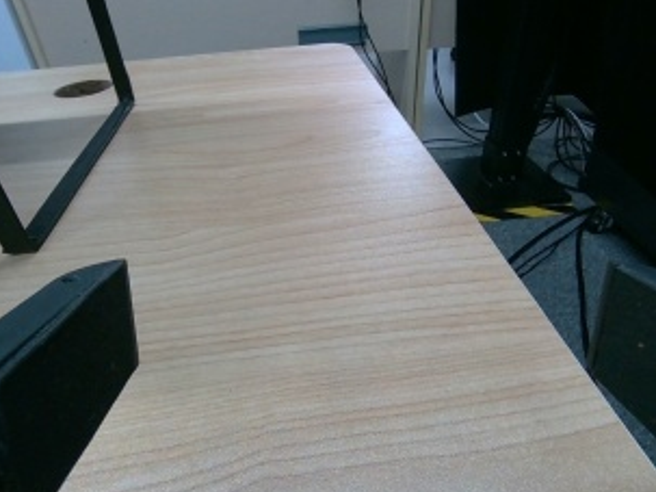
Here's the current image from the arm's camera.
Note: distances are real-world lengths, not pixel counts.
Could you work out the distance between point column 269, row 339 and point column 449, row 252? 0.099 m
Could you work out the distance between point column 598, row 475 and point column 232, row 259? 0.169 m
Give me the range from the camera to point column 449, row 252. 0.232 m
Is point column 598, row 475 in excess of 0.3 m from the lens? no
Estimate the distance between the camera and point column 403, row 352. 0.182 m
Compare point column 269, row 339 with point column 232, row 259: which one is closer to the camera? point column 269, row 339
